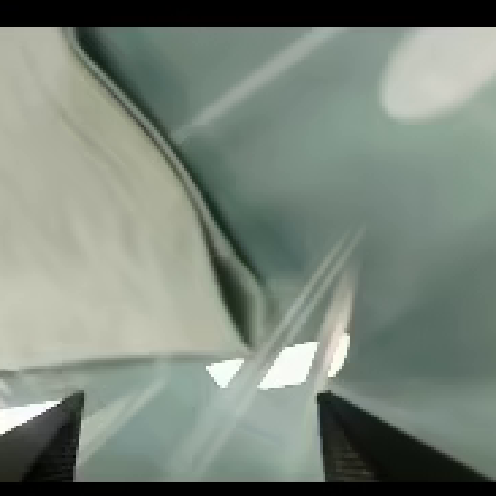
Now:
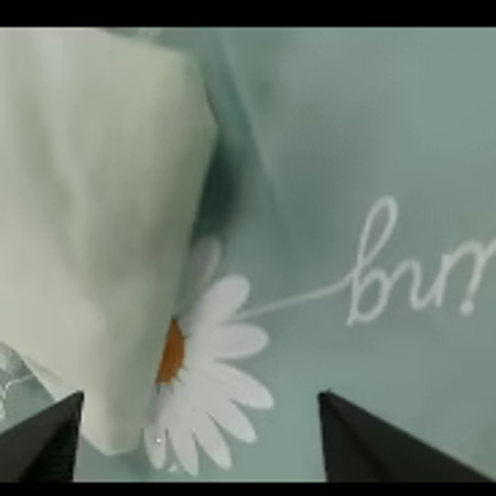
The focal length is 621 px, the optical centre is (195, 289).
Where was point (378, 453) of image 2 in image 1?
on the gripper
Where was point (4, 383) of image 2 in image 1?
out of view
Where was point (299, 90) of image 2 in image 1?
out of view
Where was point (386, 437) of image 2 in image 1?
on the gripper
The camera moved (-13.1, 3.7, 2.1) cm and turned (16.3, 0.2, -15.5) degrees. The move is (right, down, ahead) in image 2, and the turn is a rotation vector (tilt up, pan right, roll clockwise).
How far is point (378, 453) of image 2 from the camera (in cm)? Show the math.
In image 1: it moves with the camera, so can't triangulate
Depth ≈ 15.0 cm
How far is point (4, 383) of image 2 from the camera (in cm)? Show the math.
In image 1: out of view, so can't triangulate
Depth ≈ 35.6 cm
